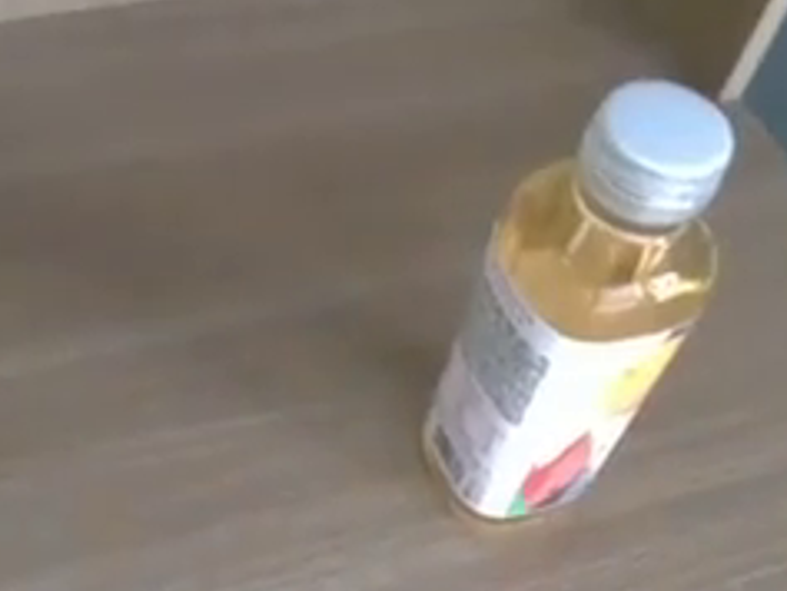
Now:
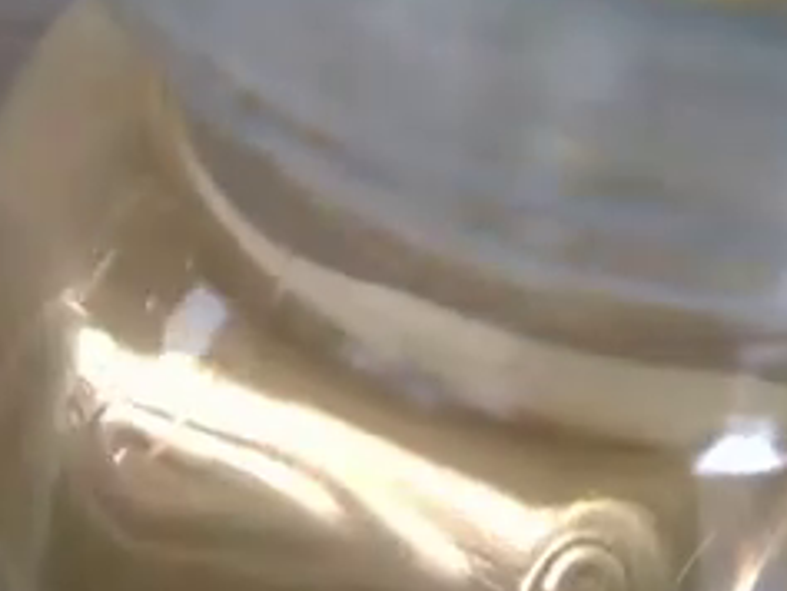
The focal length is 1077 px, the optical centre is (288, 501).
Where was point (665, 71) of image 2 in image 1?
[413, 134]
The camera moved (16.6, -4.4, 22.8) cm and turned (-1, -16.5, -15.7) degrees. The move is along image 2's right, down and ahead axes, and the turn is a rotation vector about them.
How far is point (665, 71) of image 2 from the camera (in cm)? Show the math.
Same point in image 1: (413, 134)
Lens distortion: small
Without the rotation = (413, 134) rotated by (1, 16.5, 15.7) degrees = (857, 175)
Disparity in x = 857 - 665 = 192 px
Pixels from centre = 857 - 288 = 569 px
Depth = (focal length × move right - pixels from centre × move ahead) / disparity = (1077 × 16.6 - 569 × 22.8) / 192 = (17878.2 - 12973.2) / 192 = 4905 / 192 = 25.5 cm
